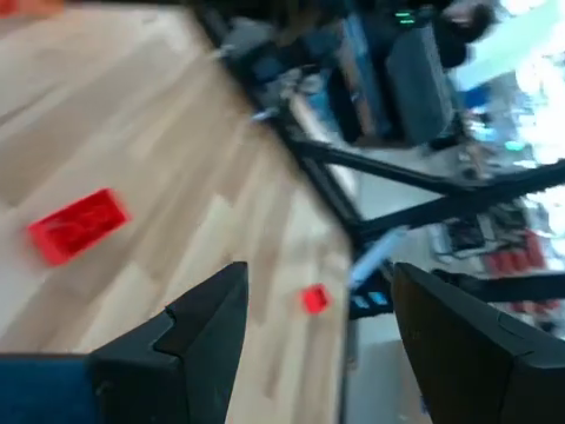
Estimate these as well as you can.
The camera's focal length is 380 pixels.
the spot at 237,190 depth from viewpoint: 49cm
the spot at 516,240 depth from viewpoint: 413cm
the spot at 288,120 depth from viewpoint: 63cm
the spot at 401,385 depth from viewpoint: 300cm
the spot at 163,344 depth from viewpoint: 6cm
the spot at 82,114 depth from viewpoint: 33cm
